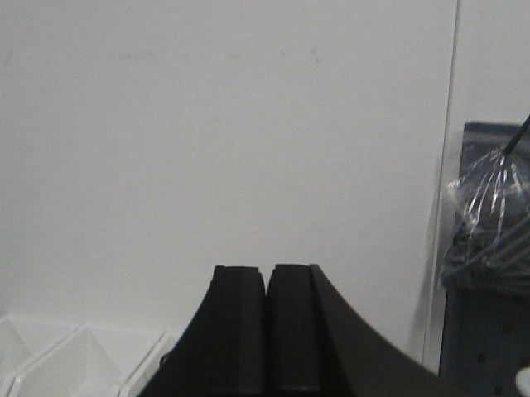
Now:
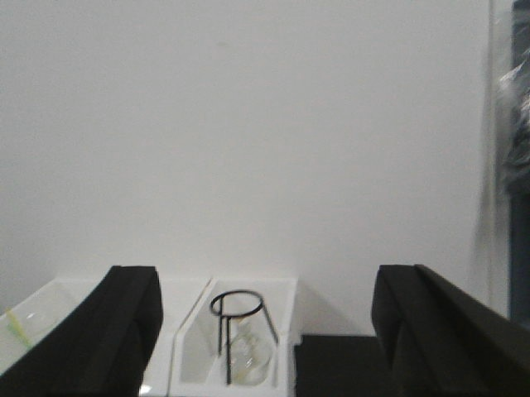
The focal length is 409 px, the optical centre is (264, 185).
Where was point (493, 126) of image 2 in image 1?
[439, 224]
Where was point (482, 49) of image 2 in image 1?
[435, 157]
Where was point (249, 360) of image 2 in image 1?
out of view
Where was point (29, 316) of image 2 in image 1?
out of view
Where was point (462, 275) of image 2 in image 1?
hidden
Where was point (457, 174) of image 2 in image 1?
[405, 260]
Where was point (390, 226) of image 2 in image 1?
hidden
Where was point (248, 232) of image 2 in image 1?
hidden
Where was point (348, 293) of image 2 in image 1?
hidden
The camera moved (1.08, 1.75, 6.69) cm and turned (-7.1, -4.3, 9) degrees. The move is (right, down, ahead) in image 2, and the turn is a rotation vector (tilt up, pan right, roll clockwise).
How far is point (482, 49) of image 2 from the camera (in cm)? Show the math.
Match in image 1: (435, 157)
Lens distortion: small
Without the rotation = (435, 157) rotated by (7.1, 4.3, -9) degrees = (465, 73)
Disparity in y = 73 - 49 = 24 px
Pixels from centre = 73 - 185 = -112 px
Depth = (focal length × move down - pixels from centre × move ahead) / disparity = (409 × 1.75 - (-112) × 6.69) / 24 = (715.75 - (-749.28)) / 24 = 1465.03 / 24 = 61.0 cm
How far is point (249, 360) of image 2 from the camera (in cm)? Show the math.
Match in image 1: out of view, so can't triangulate
Estimated depth ≈ 62.8 cm
